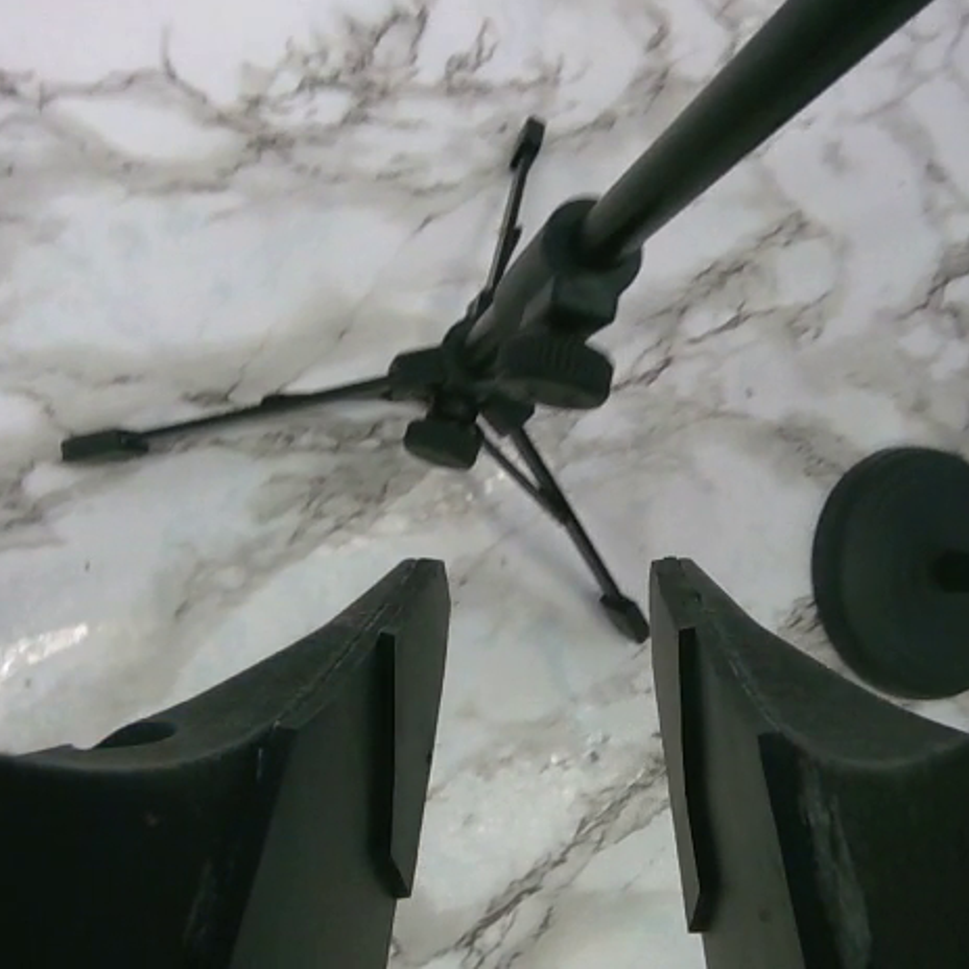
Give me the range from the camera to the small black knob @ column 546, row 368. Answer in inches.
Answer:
5.8 inches
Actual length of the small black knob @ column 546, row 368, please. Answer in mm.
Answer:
20 millimeters
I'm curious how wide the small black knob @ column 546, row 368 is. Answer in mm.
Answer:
14 millimeters
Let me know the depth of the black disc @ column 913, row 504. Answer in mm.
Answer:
350 millimeters
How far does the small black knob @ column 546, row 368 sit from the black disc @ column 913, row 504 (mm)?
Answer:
252 millimeters
